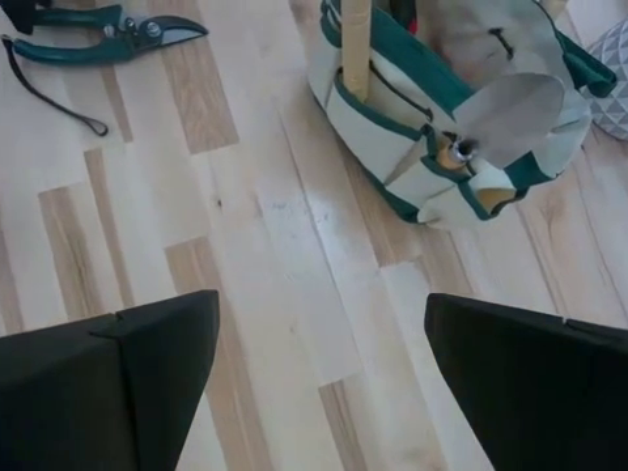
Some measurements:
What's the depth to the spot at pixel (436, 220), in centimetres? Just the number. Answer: 36.4
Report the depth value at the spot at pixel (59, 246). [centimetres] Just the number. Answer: 33.3
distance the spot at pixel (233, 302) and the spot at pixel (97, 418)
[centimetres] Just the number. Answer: 30.8
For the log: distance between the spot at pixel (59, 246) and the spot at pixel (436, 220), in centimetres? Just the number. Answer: 31.3
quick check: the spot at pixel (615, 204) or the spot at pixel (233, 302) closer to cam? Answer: spot at pixel (233, 302)
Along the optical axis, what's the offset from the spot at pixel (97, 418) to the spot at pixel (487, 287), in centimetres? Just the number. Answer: 35.7
